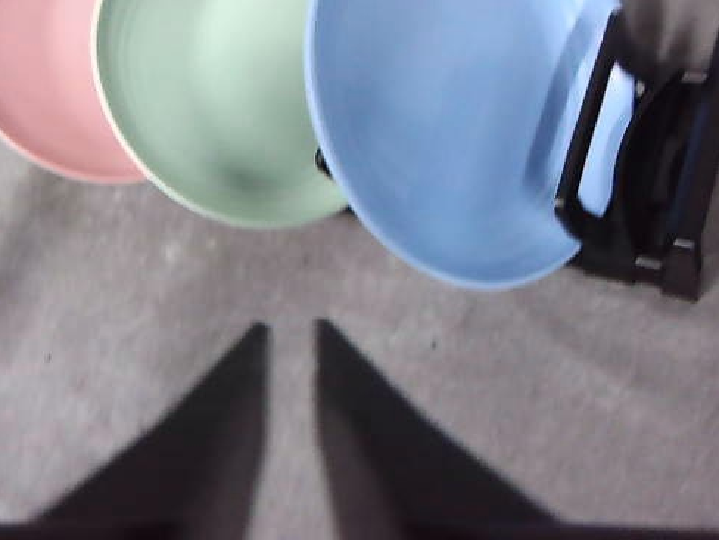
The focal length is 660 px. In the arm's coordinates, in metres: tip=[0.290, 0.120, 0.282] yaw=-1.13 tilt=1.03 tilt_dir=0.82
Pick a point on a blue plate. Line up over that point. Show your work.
Blue plate: pixel (454, 68)
Going straight down, the gripper lands at: (573, 495)
Gap right in the picture ≈ 0.001 m
Gap up in the picture ≈ 0.184 m
Picture right, in the arm's axes = (cos(yaw), sin(yaw)) = (cos(-1.13), sin(-1.13)) = (0.427, -0.904)
Picture up, in the arm's axes = (-sin(yaw), cos(yaw)) = (0.904, 0.427)
Move = gap right * picture right + gap up * picture up = 0.001 * (0.427, -0.904) + 0.184 * (0.904, 0.427) = (0.167, 0.078) m
Target = tip + move = (0.290, 0.120) + (0.167, 0.078) = (0.457, 0.198) m
Distance to move = sqrt(0.167^2 + 0.078^2) = 0.184 m
Already lined up (within 0.02 m)? 0.184 >= 0.02, so no
